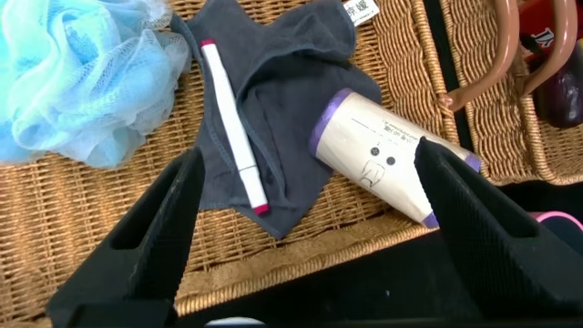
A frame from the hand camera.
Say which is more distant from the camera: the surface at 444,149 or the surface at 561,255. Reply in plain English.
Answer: Out of the surface at 444,149 and the surface at 561,255, the one further from the camera is the surface at 444,149.
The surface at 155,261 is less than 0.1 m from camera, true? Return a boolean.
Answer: True
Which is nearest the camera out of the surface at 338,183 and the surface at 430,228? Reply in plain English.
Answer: The nearer to the camera, of the surface at 338,183 and the surface at 430,228, is the surface at 430,228.
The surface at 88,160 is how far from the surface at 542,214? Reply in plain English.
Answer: The direct distance between the surface at 542,214 and the surface at 88,160 works out to 0.386 m.
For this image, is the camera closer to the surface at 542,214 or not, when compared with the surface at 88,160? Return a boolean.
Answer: False
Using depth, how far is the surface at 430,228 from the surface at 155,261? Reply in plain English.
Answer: Measured point to point, the surface at 430,228 and the surface at 155,261 are 0.209 m apart.
